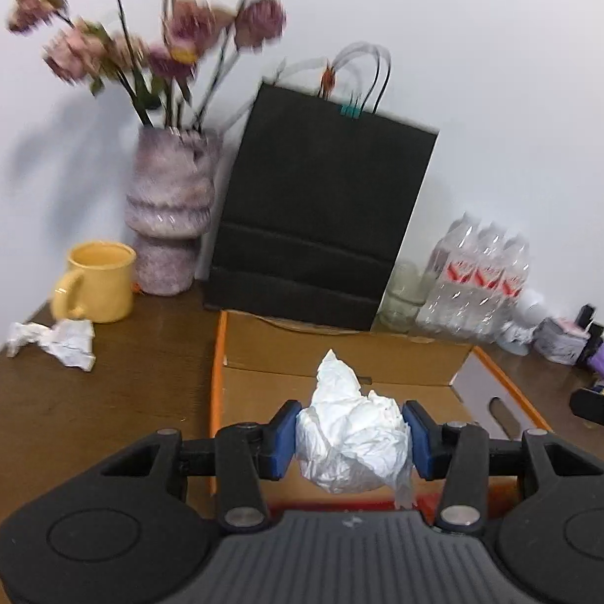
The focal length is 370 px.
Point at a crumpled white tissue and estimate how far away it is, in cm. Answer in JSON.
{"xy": [351, 442], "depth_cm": 11.7}
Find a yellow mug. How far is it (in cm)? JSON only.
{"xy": [99, 281], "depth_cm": 35.8}
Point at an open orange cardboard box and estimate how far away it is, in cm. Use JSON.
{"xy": [405, 369], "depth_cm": 46.6}
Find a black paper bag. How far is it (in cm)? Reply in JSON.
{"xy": [321, 220], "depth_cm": 48.4}
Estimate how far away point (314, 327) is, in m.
0.40
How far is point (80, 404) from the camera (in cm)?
26.9
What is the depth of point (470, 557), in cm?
4.7
